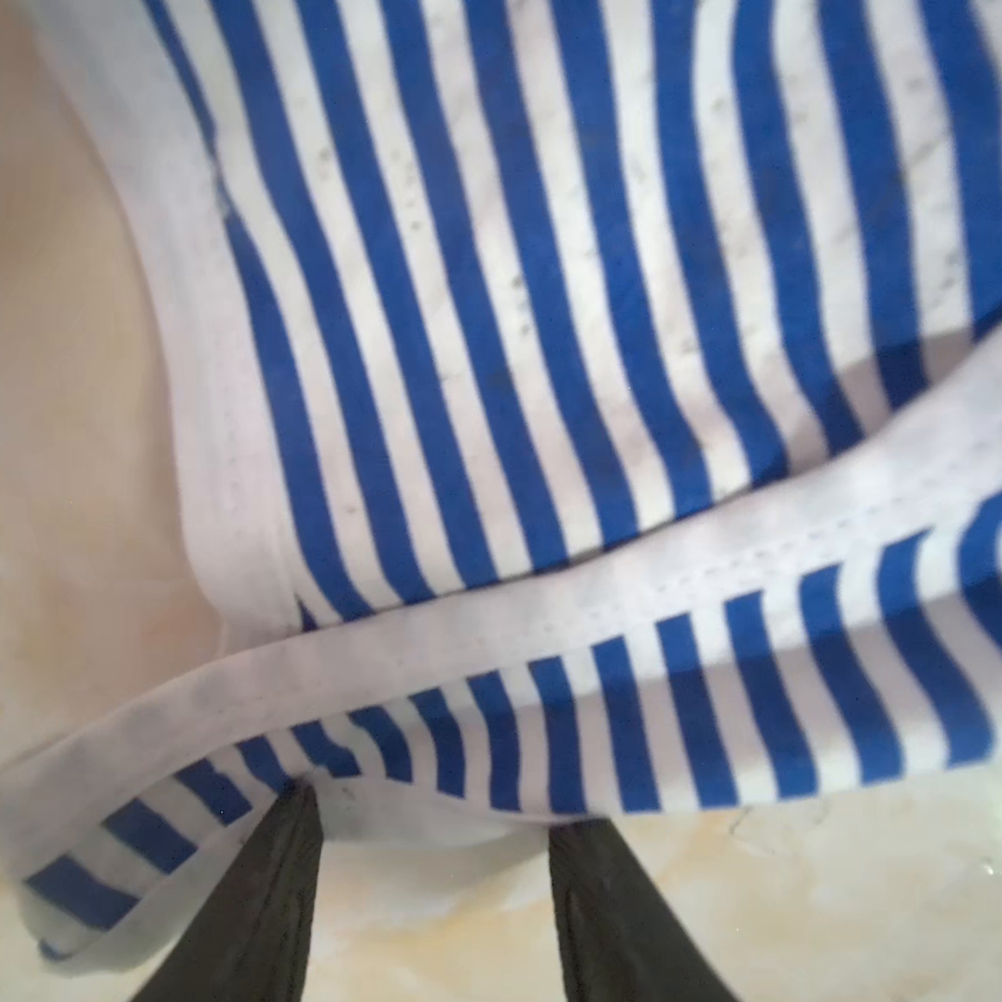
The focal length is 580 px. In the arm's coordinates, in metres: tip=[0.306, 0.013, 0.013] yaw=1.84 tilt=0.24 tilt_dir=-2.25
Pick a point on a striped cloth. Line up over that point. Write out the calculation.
Striped cloth: pixel (633, 299)
Going straight down, the gripper lands at: (422, 828)
Gap right in the image ~ 0.026 m
Gap up in the image ~ 0.078 m
Image right, in the arm's axes = (cos(yaw), sin(yaw)) = (cos(1.84), sin(1.84)) = (-0.266, 0.964)
Image up, in the arm's axes = (-sin(yaw), cos(yaw)) = (-0.964, -0.266)
Move = gap right * image right + gap up * image up = 0.026 * (-0.266, 0.964) + 0.078 * (-0.964, -0.266) = (-0.082, 0.004) m
New position = tip + move = (0.306, 0.013) + (-0.082, 0.004) = (0.224, 0.017) m
Length of the move = sqrt((-0.082)**2 + 0.004**2) = 0.082 m
Lined up to begin with (within 0.02 m)? 0.082 >= 0.02, so no
